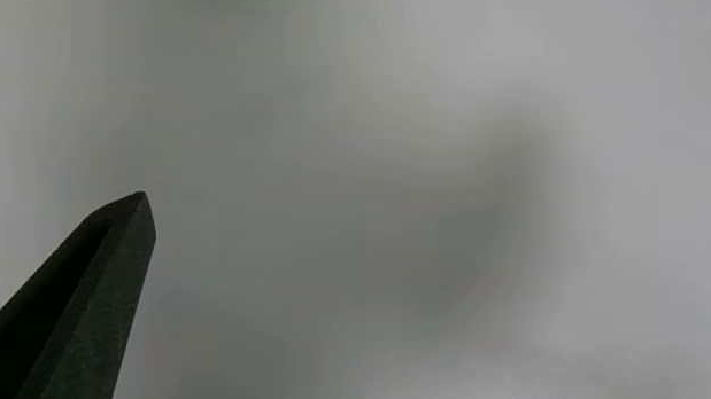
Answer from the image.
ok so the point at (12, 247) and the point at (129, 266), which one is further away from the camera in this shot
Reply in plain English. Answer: The more distant is the point at (12, 247).
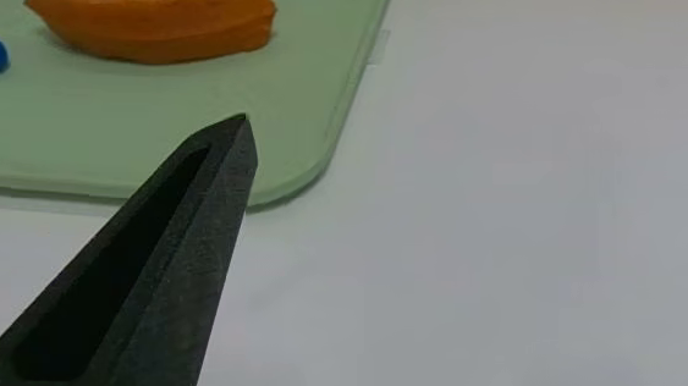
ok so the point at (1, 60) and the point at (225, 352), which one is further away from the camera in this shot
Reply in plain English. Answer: The more distant is the point at (1, 60).
